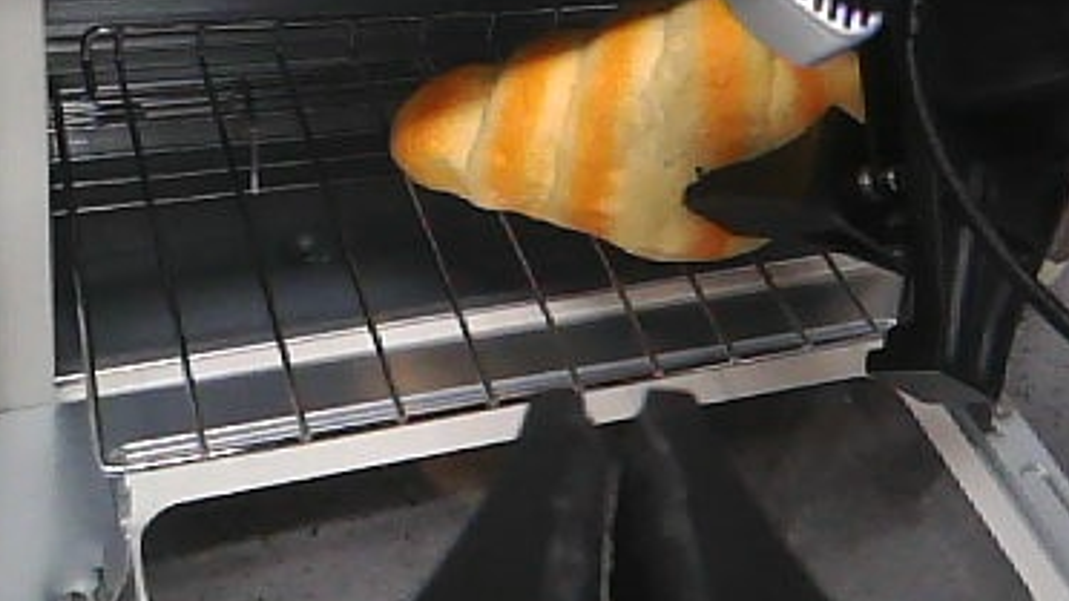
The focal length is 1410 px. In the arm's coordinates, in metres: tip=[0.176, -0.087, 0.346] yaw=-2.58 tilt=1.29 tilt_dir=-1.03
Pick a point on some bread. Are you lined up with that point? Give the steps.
Bread: at (590, 133)
Where the gripper would land if lowered straight down: below the picture
Gap right in the picture ≈ 0.007 m
Gap up in the picture ≈ 0.221 m
Picture right, in the arm's axes = (cos(yaw), sin(yaw)) = (cos(-2.58), sin(-2.58)) = (-0.846, -0.533)
Picture up, in the arm's axes = (-sin(yaw), cos(yaw)) = (0.533, -0.846)
Move = gap right × picture right + gap up × picture up = 0.007 × (-0.846, -0.533) + 0.221 × (0.533, -0.846) = (0.112, -0.191) m
Goal = tip + move = (0.176, -0.087) + (0.112, -0.191) = (0.288, -0.278) m
Length of the move = √(0.112² + (-0.191)²) = 0.221 m
Lined up (within 0.02 m)? 0.221 ≥ 0.02, so no
